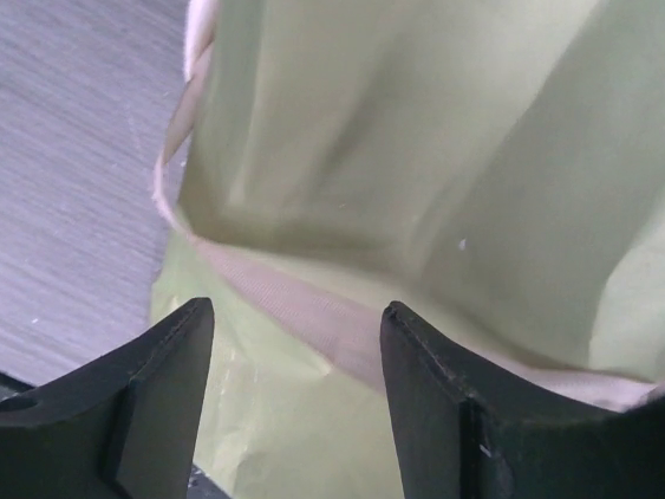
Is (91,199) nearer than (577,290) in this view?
No

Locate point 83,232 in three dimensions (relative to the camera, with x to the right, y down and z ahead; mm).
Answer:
(-125, -9, 249)

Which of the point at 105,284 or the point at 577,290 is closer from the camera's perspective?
the point at 577,290

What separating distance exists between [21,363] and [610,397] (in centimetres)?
29.7

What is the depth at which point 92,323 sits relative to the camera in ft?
0.903

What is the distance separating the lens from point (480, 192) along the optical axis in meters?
0.139

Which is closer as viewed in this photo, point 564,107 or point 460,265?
point 564,107

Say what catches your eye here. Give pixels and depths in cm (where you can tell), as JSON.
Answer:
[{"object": "olive-green paper cone", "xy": [482, 136], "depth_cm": 13.3}, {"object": "cream ribbon", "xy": [281, 297]}]

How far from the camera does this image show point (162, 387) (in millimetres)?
95

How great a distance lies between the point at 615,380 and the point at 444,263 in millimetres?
52

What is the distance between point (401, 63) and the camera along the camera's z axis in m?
0.126

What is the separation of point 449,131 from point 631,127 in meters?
0.040

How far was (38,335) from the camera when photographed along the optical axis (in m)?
0.278

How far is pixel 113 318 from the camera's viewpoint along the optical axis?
27.4cm

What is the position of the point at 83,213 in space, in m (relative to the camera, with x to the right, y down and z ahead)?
(-0.123, -0.018, 0.244)

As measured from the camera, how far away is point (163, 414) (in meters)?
0.096

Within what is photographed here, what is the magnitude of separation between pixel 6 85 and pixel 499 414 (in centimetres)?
24.0

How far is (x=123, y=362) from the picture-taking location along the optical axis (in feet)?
0.304
